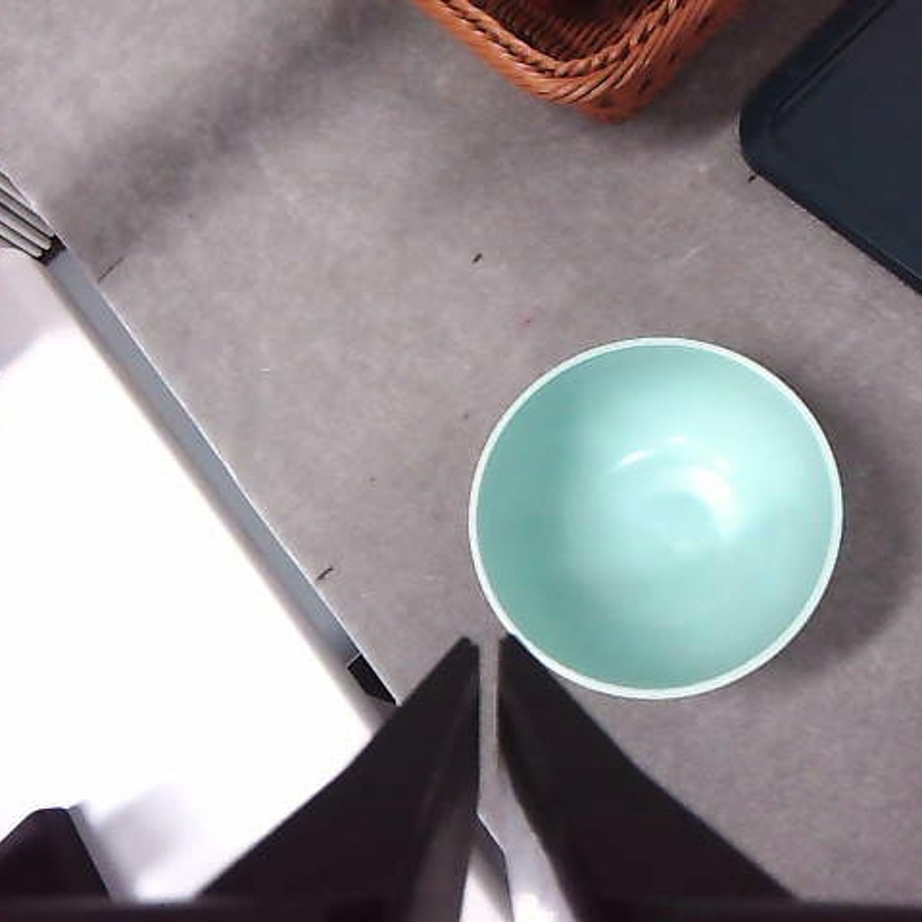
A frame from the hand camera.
the bowl span across ... 4.5 inches
distance from camera to the bowl ... 12.9 inches
